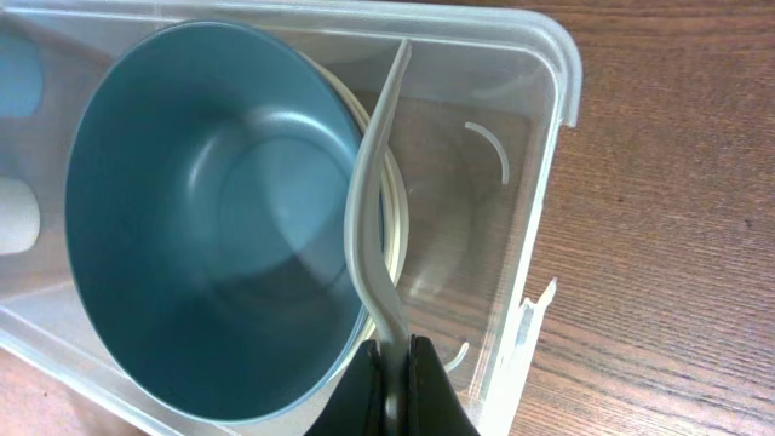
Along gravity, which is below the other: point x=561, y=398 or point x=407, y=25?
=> Of point x=561, y=398 and point x=407, y=25, point x=561, y=398 is lower.
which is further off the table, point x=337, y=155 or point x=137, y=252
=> Of point x=337, y=155 and point x=137, y=252, point x=137, y=252 is higher.
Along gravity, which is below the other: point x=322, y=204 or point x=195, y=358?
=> Of point x=322, y=204 and point x=195, y=358, point x=322, y=204 is lower.
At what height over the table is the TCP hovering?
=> To bring its tips level with the table, the hand must descend 0.132 meters.
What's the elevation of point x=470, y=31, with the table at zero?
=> Relative to the table, the height of point x=470, y=31 is 0.092 meters.
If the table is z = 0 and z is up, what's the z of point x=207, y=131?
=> Point x=207, y=131 is 0.044 meters above the table.
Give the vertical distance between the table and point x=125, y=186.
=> Measured up from the table, point x=125, y=186 is at 0.070 meters.
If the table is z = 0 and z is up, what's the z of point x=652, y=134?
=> Relative to the table, the height of point x=652, y=134 is 0.000 meters.
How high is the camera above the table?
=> The lens's height over the table is 0.218 meters.
